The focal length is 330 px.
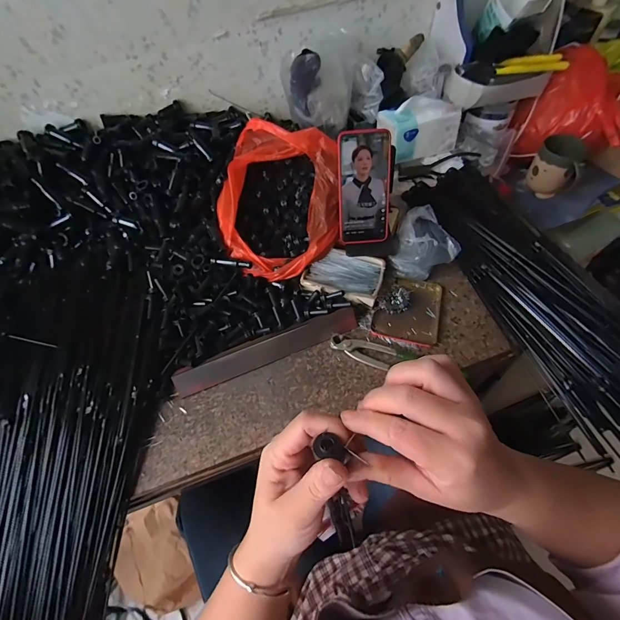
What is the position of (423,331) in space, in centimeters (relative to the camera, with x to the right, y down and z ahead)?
(17.8, 3.4, 52.4)

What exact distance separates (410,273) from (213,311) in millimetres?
332

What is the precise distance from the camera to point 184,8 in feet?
1.877

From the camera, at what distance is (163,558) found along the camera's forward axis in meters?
0.854

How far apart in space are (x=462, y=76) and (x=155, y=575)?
1348 mm

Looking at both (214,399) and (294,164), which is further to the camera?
(294,164)

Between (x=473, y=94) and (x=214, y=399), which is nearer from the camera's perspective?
(x=214, y=399)

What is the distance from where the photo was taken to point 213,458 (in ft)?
1.452

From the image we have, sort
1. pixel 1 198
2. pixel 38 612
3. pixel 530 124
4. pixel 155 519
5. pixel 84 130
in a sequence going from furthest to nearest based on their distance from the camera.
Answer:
pixel 155 519
pixel 530 124
pixel 84 130
pixel 1 198
pixel 38 612

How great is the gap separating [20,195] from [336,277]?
0.555 meters

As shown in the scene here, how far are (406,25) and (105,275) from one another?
31.24 inches

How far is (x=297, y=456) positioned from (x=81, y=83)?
2.467 feet

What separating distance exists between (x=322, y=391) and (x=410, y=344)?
6.08 inches

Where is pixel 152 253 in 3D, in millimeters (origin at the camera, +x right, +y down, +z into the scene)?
(-271, -97, 573)

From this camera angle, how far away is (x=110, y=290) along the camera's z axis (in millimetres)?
527

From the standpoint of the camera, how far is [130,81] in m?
0.629

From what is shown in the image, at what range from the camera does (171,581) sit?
849 mm

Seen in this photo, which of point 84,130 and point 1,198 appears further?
point 84,130

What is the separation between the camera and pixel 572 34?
70.9cm

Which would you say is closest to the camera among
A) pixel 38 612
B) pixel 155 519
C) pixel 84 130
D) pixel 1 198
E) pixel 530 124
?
pixel 38 612

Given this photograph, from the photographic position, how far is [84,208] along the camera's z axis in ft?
1.980

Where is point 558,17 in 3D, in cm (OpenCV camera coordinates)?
(48.2, -56.8, 64.8)

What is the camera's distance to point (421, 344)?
1.685 feet
